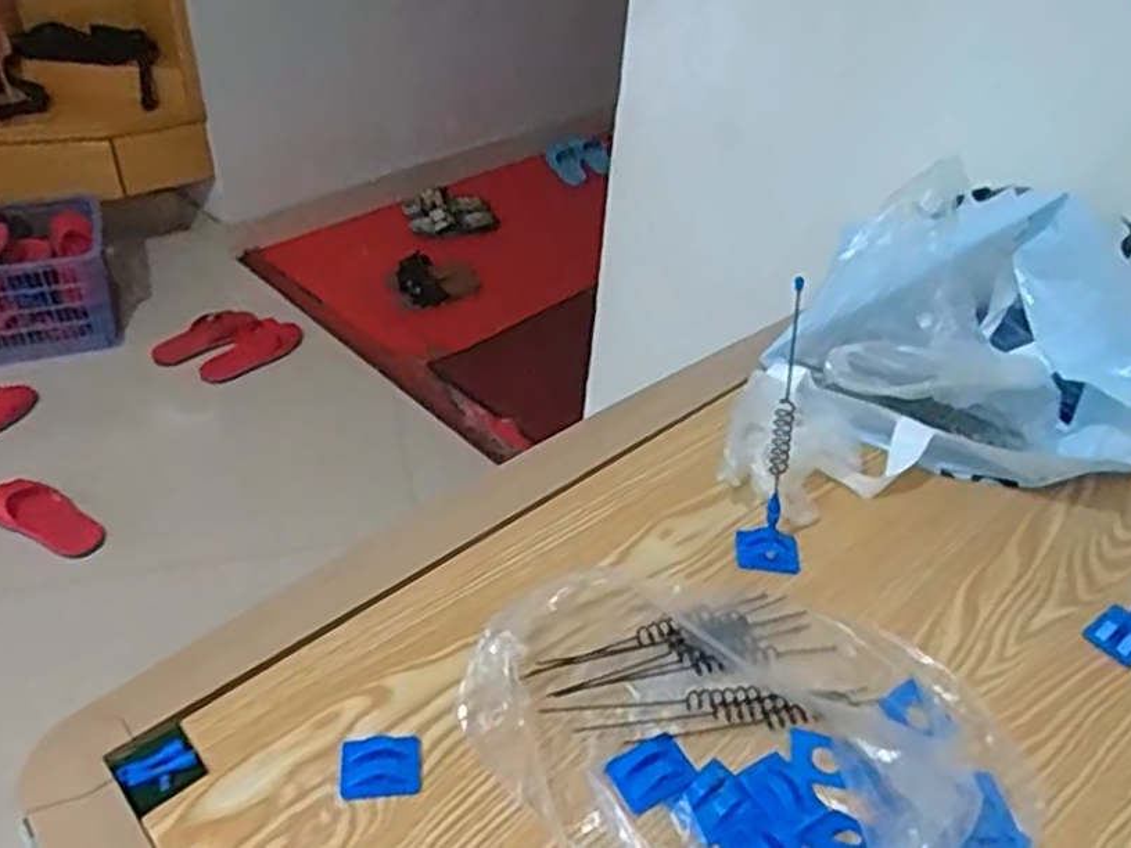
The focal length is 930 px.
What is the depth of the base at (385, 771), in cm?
52.8
